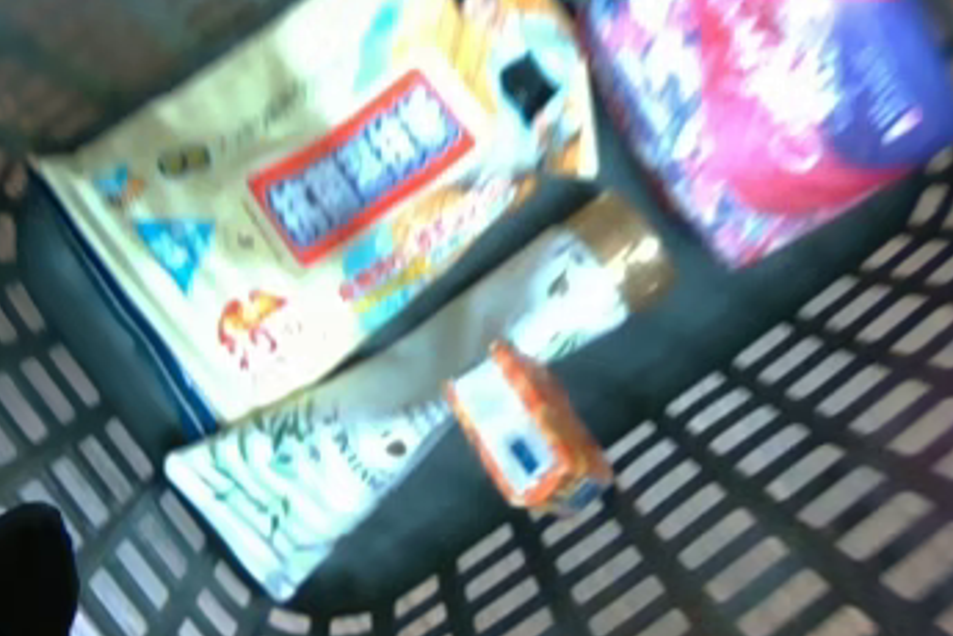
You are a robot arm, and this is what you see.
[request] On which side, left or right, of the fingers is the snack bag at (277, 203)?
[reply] left
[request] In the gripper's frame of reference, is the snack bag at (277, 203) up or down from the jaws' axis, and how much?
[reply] down by 0.069 metres
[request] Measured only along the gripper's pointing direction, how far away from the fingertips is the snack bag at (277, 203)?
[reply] around 0.247 metres
